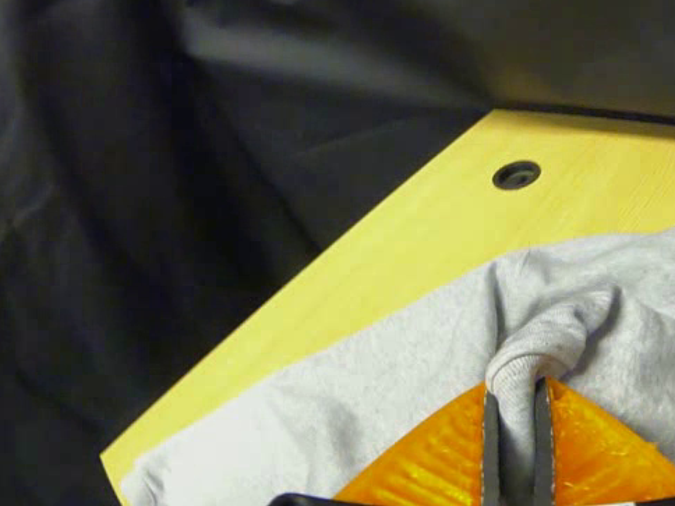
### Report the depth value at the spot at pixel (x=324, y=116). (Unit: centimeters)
64.9 centimeters

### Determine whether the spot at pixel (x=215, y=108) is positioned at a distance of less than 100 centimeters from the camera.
yep

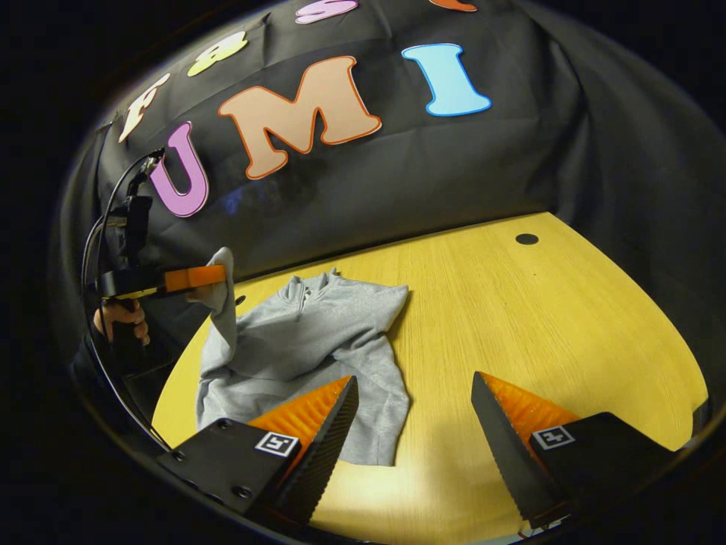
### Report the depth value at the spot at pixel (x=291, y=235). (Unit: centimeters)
69.5 centimeters

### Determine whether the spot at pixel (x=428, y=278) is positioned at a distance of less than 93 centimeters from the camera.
yep

